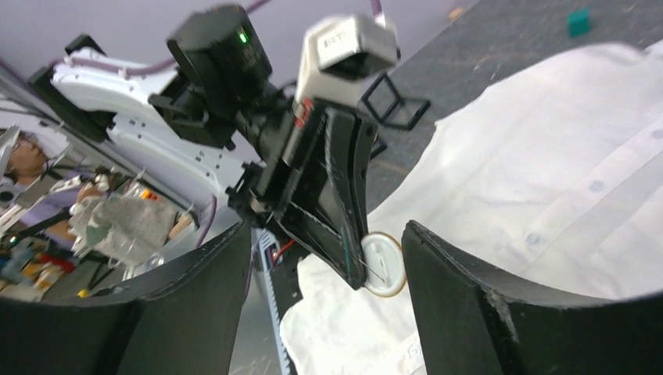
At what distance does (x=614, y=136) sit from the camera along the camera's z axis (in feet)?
1.220

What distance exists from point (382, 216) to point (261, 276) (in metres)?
0.244

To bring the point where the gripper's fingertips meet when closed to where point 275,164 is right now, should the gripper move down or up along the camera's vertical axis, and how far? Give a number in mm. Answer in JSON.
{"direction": "up", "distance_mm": 34}

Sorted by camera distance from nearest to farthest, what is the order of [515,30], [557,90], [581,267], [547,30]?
[581,267], [557,90], [547,30], [515,30]

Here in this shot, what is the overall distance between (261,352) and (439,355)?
45.0 centimetres

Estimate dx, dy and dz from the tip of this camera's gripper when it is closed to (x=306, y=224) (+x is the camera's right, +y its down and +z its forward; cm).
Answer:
(-1.6, 1.1, 11.0)

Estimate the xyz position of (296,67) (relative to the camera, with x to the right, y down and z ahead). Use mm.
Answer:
(-75, -274, 762)

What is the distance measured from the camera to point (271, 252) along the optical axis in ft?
2.014

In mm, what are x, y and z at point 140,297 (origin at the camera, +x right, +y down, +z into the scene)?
(-38, 22, 67)

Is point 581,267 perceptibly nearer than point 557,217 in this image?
Yes

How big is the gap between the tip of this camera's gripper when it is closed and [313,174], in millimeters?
104

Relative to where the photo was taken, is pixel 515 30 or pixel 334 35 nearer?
pixel 334 35

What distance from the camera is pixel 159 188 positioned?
833 mm

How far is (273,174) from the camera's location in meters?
0.251

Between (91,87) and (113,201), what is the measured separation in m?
0.537

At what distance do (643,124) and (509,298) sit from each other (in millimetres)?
434

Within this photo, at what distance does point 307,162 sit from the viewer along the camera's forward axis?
0.794 feet

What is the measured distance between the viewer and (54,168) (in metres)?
0.708

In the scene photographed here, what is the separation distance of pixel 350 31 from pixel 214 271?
16.6cm

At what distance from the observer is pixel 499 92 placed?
18.51 inches

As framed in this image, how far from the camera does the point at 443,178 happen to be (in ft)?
1.560

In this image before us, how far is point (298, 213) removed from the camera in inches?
10.18

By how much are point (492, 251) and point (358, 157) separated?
0.711ft

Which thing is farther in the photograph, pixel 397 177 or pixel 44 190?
pixel 44 190

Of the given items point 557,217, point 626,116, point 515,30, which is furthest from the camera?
point 515,30

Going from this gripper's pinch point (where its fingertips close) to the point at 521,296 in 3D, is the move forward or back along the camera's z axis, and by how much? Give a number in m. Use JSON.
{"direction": "back", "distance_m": 0.081}

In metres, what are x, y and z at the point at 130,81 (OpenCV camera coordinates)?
(-0.218, -0.117, 0.366)
